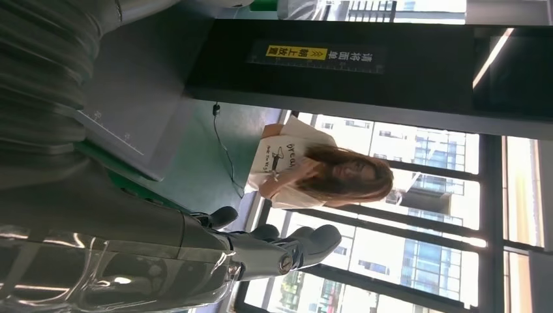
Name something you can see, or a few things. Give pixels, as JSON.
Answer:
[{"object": "person", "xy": [319, 173]}]

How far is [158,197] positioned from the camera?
1.476ft
